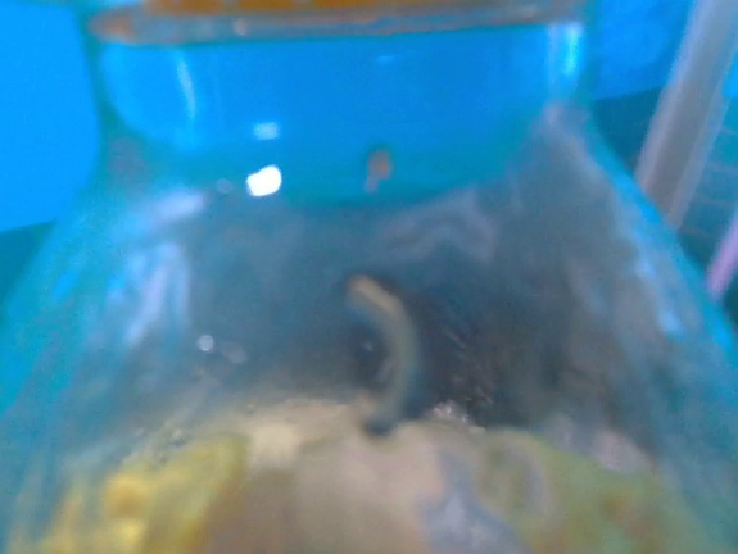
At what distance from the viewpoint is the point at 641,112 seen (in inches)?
17.85

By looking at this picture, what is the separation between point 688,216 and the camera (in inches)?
20.64

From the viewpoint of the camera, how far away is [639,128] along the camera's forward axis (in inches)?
18.33

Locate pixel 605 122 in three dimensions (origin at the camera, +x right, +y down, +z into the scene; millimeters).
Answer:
(201, -131, 423)

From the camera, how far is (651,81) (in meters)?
0.440

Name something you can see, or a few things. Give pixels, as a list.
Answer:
- orange-capped bottle (367, 355)

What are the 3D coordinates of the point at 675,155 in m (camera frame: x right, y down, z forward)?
(0.306, -0.121, 0.495)

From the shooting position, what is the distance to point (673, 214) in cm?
52.9

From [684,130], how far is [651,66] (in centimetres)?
9.1

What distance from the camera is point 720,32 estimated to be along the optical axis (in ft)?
1.443

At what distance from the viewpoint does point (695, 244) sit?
1.736ft

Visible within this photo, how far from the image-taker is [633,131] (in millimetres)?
461
